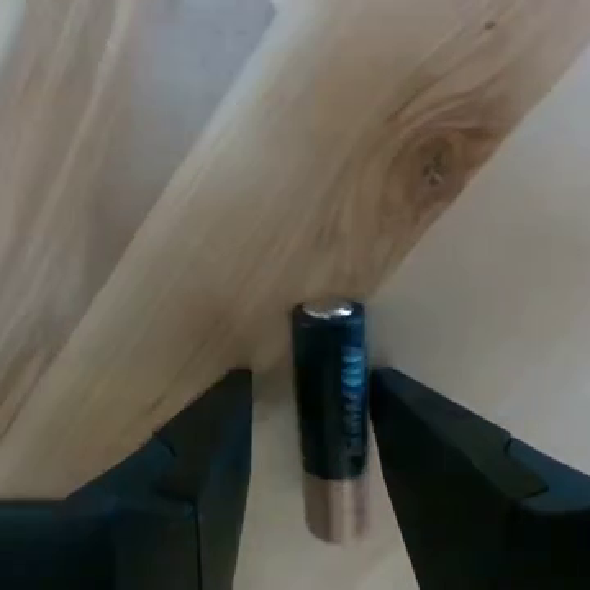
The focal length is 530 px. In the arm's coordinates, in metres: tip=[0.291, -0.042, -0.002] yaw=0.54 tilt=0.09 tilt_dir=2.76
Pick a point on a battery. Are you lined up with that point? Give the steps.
Battery: at (330, 343)
Where the gripper would land: (316, 392)
Gap right in the image ~ 0.002 m
Gap up in the image ~ 0.014 m
Image right, in the arm's axes = (cos(yaw), sin(yaw)) = (cos(0.54), sin(0.54)) = (0.858, 0.514)
Image up, in the arm's axes = (-sin(yaw), cos(yaw)) = (-0.514, 0.858)
Move = gap right * image right + gap up * image up = 0.002 * (0.858, 0.514) + 0.014 * (-0.514, 0.858) = (-0.005, 0.013) m
Target = tip + move = (0.291, -0.042) + (-0.005, 0.013) = (0.286, -0.029) m
Length of the move = sqrt((-0.005)**2 + 0.013**2) = 0.014 m
Lined up (within 0.02 m)? 0.014 < 0.02, so yes
